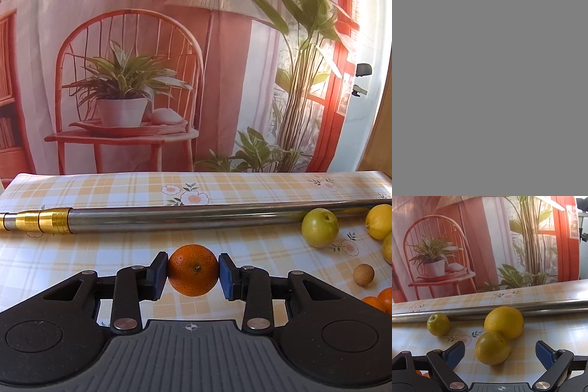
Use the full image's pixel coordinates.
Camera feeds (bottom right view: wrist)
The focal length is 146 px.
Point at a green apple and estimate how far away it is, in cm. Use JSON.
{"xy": [438, 324], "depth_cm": 25.5}
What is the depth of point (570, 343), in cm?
20.1
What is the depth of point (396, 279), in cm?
77.1
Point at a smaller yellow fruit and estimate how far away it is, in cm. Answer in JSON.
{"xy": [492, 348], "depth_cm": 17.7}
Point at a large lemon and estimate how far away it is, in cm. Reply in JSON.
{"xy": [504, 322], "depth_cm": 20.8}
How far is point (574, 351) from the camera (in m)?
0.187
